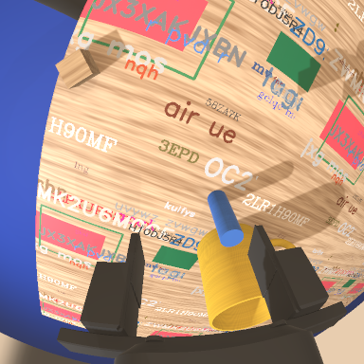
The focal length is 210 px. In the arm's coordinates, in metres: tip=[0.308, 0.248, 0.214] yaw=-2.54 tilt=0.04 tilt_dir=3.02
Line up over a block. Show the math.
Block: pixel (77, 68)
Spot straight below the gripper: (179, 151)
Offset right in the image: about -0.077 m
Offset up in the image: about 0.088 m
Image right, in the arm's axes = (cos(yaw), sin(yaw)) = (cos(-2.54), sin(-2.54)) = (-0.824, -0.566)
Image up, in the arm's axes = (-sin(yaw), cos(yaw)) = (0.566, -0.824)
Move = offset right * image right + offset up * image up = -0.077 * (-0.824, -0.566) + 0.088 * (0.566, -0.824) = (0.113, -0.029) m
Goal = tip + move = (0.308, 0.248) + (0.113, -0.029) = (0.421, 0.219) m
Length of the move = sqrt(0.113^2 + (-0.029)^2) = 0.117 m
Lined up already (within 0.02 m)? 0.117 >= 0.02, so no
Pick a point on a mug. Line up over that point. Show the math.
Mug: pixel (232, 282)
Spot straight below the gripper: (179, 151)
Offset right in the image: about 0.043 m
Offset up in the image: about -0.102 m
Image right, in the arm's axes = (cos(yaw), sin(yaw)) = (cos(-2.54), sin(-2.54)) = (-0.824, -0.566)
Image up, in the arm's axes = (-sin(yaw), cos(yaw)) = (0.566, -0.824)
Move = offset right * image right + offset up * image up = 0.043 * (-0.824, -0.566) + (-0.102) * (0.566, -0.824) = (-0.093, 0.060) m
Goal = tip + move = (0.308, 0.248) + (-0.093, 0.060) = (0.215, 0.308) m
Length of the move = sqrt((-0.093)^2 + 0.060^2) = 0.111 m
Lined up already (within 0.02 m)? 0.111 >= 0.02, so no
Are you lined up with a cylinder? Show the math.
Cylinder: pixel (225, 219)
Spot straight below the gripper: (179, 151)
Offset right in the image: about 0.036 m
Offset up in the image: about -0.048 m
Image right, in the arm's axes = (cos(yaw), sin(yaw)) = (cos(-2.54), sin(-2.54)) = (-0.824, -0.566)
Image up, in the arm's axes = (-sin(yaw), cos(yaw)) = (0.566, -0.824)
Move = offset right * image right + offset up * image up = 0.036 * (-0.824, -0.566) + (-0.048) * (0.566, -0.824) = (-0.057, 0.019) m
Goal = tip + move = (0.308, 0.248) + (-0.057, 0.019) = (0.251, 0.267) m
Length of the move = sqrt((-0.057)^2 + 0.019^2) = 0.060 m
Lined up (within 0.02 m)? 0.060 >= 0.02, so no
